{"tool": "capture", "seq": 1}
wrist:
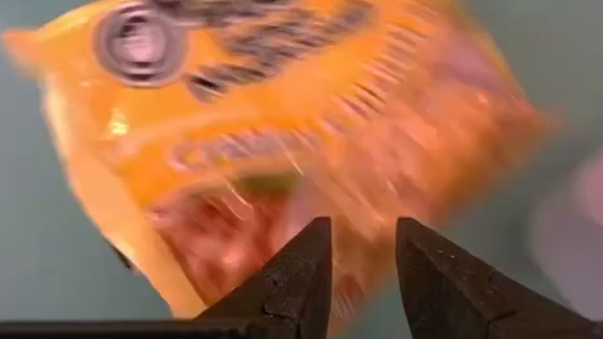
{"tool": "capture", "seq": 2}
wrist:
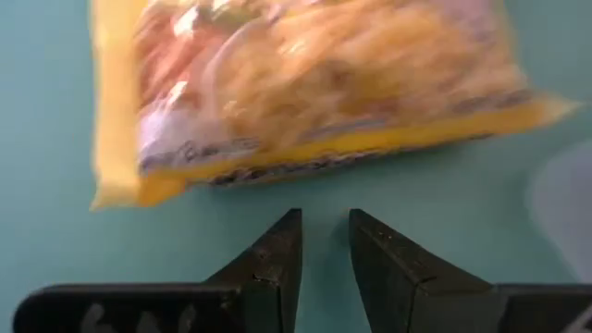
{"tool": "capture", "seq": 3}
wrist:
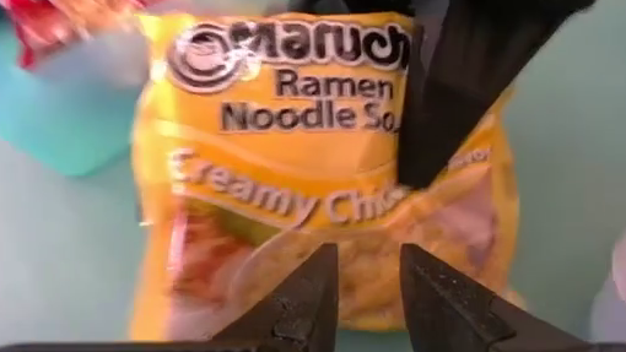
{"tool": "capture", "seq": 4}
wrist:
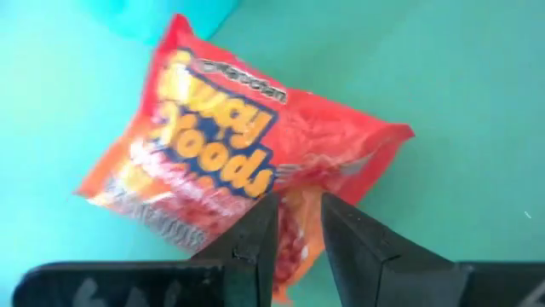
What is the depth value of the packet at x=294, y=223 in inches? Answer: In camera coordinates, the packet at x=294, y=223 has a depth of 4.4 inches.
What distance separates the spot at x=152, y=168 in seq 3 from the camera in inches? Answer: The spot at x=152, y=168 in seq 3 appears at a camera distance of 4.5 inches.
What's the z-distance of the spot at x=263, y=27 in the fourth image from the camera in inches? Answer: The spot at x=263, y=27 in the fourth image is at a depth of 6.9 inches.
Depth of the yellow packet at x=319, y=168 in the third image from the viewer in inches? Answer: The yellow packet at x=319, y=168 in the third image is at a depth of 4.5 inches.
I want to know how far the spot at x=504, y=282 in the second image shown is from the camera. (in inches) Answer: From where the picture was taken, the spot at x=504, y=282 in the second image shown is about 4.2 inches away.
